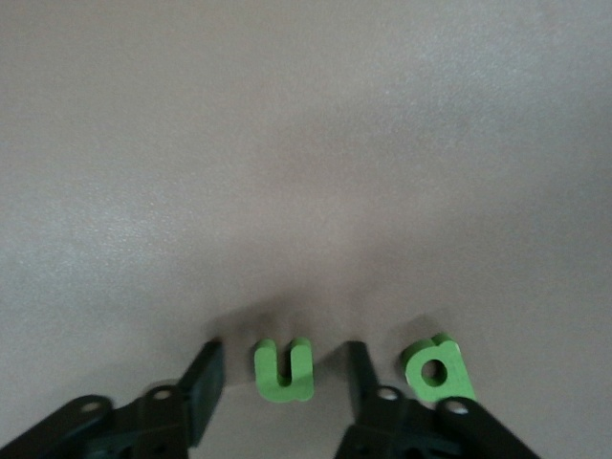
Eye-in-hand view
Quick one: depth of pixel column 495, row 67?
About 140 millimetres from the camera.
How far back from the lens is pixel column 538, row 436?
Approximately 159 millimetres.
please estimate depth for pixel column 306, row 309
151 millimetres from the camera.
